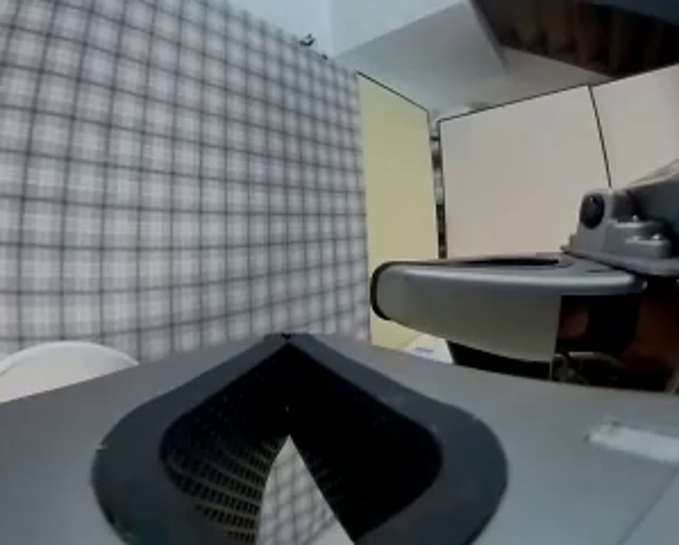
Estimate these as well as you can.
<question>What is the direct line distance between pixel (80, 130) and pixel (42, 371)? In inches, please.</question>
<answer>Approximately 16.8 inches.</answer>
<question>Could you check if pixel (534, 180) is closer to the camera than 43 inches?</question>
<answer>No.</answer>
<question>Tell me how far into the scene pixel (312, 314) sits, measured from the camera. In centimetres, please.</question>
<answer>Approximately 108.2 centimetres.</answer>
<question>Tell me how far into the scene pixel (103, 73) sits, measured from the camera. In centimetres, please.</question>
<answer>Approximately 49.2 centimetres.</answer>
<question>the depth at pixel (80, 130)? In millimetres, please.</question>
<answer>Approximately 483 millimetres.</answer>
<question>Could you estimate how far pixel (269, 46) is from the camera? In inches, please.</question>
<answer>Approximately 33.7 inches.</answer>
